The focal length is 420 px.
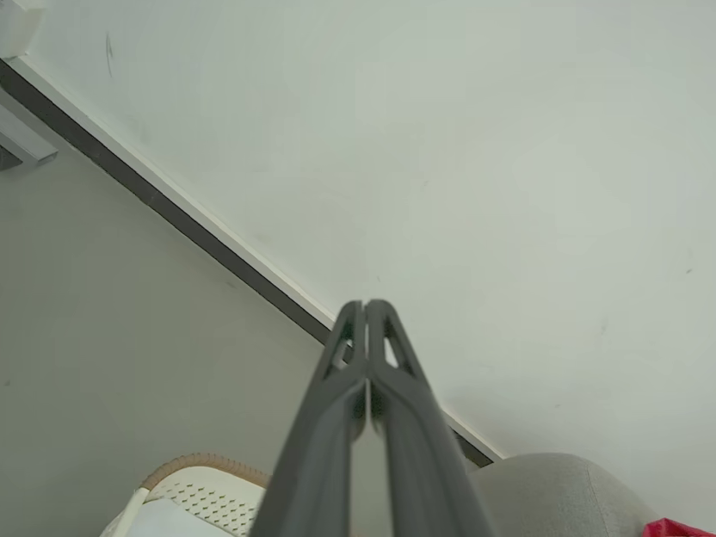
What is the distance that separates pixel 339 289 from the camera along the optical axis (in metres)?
0.791

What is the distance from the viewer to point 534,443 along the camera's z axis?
3.092 feet

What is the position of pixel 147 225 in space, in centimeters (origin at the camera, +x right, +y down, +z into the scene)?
(-36.1, -7.4, 71.7)

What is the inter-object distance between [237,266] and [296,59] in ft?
1.229

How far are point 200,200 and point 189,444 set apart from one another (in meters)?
0.400

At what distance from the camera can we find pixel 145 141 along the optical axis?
684mm

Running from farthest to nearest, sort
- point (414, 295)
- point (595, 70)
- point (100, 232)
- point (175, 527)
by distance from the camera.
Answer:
point (414, 295)
point (100, 232)
point (595, 70)
point (175, 527)

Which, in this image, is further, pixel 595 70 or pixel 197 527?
pixel 595 70

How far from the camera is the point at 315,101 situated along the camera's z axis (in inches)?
24.41

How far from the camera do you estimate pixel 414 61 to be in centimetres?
57.7

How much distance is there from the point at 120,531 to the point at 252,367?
1.327ft

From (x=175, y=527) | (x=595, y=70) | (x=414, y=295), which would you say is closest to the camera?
(x=175, y=527)

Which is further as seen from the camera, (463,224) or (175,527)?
(463,224)

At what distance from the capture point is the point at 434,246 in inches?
28.31

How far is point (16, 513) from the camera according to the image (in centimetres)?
38.4

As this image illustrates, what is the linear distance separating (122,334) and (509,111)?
62.4 centimetres

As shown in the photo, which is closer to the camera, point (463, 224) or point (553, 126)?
point (553, 126)

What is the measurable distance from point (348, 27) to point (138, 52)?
0.314 metres

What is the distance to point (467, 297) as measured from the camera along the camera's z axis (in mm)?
765

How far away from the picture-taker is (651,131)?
1.908 feet

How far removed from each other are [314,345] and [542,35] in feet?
2.100

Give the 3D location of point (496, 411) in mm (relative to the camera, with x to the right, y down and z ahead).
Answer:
(305, 317, 911)

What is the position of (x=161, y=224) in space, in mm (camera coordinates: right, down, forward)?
(-349, -78, 742)
